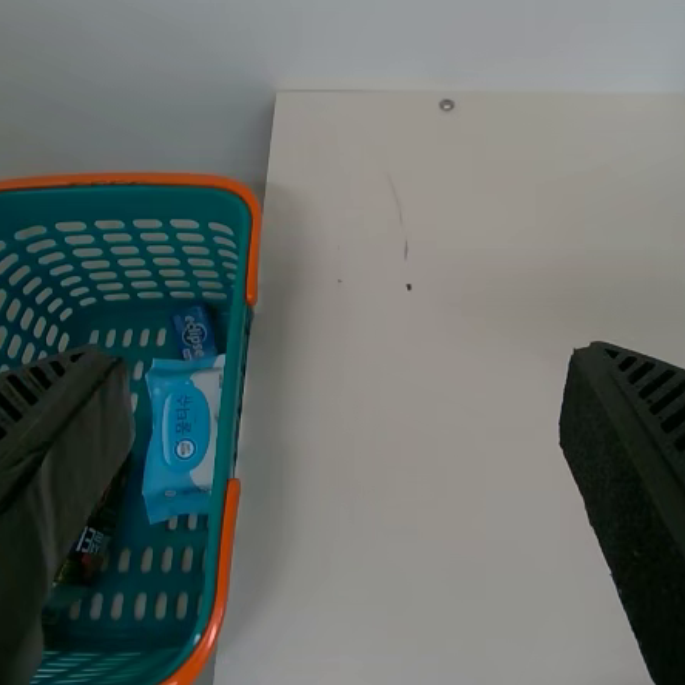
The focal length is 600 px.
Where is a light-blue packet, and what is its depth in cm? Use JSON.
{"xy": [182, 388], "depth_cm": 55.0}
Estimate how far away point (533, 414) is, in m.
0.454
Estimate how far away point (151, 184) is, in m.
0.494
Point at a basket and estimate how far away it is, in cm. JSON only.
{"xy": [28, 270], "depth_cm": 54.9}
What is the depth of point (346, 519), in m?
0.420
